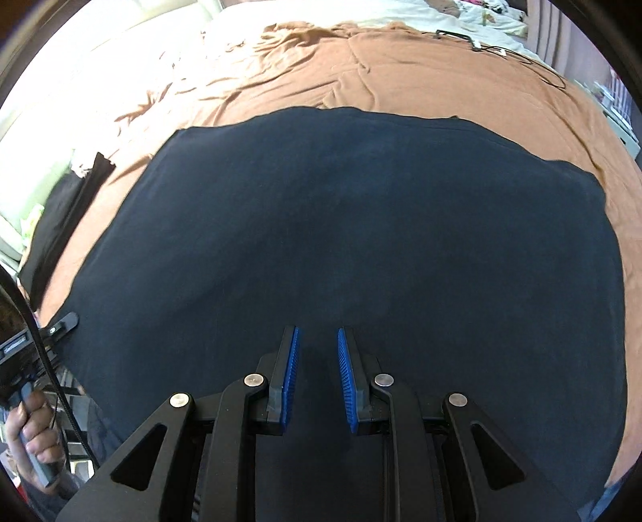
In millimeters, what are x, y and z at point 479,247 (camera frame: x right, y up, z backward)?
(100, 17, -134)

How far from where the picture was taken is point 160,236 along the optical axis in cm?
18.4

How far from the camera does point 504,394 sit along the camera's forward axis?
0.325ft

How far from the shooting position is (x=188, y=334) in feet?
0.480

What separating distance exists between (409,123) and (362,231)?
11.9 cm

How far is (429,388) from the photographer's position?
0.111 m

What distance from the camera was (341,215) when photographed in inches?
6.19

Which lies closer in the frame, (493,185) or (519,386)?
(519,386)

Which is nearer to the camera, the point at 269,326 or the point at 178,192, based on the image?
the point at 269,326

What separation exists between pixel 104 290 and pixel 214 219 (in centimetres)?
13.3

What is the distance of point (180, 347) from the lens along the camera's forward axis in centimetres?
14.4

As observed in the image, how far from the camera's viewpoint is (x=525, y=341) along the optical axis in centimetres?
10.7

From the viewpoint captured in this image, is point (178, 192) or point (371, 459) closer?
point (371, 459)

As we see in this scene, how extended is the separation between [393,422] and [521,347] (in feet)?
0.342

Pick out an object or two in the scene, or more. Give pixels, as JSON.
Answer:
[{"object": "brown blanket", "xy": [441, 76]}]

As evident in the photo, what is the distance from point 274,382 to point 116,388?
15.3 cm

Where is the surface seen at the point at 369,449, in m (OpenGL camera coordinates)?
(0.025, -0.087, -0.102)

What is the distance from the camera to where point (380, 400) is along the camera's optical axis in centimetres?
7.7
